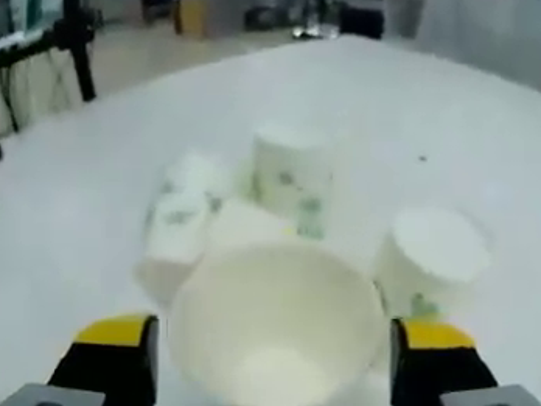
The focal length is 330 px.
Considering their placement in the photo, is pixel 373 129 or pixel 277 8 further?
pixel 277 8

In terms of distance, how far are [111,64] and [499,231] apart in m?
4.576

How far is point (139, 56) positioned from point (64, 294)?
14.931 ft

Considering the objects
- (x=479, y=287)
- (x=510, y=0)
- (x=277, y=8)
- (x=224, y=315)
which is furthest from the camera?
(x=277, y=8)

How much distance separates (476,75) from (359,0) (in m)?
3.810

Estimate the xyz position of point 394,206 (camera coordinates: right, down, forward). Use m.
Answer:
(0.109, 0.004, 0.277)

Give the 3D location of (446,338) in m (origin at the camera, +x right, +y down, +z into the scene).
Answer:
(0.054, 0.043, 0.086)

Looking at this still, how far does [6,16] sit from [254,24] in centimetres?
432.2

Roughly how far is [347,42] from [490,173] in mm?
684

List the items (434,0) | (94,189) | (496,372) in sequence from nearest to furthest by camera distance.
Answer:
(496,372) → (94,189) → (434,0)

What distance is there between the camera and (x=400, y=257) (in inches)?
4.97

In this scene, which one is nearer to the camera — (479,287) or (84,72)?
(479,287)

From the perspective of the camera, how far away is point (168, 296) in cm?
19.2

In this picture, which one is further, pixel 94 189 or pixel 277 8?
pixel 277 8

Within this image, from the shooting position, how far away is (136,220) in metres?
0.267

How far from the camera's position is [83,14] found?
50.9 centimetres

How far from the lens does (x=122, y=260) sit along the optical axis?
0.231 m

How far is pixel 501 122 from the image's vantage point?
43.2 centimetres

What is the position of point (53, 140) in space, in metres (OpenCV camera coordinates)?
(-0.314, -0.083, 0.397)

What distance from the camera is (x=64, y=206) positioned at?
0.282 m

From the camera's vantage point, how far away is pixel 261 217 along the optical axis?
0.562 feet

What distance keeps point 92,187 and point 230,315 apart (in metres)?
0.258

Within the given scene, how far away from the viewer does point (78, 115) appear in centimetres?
46.7
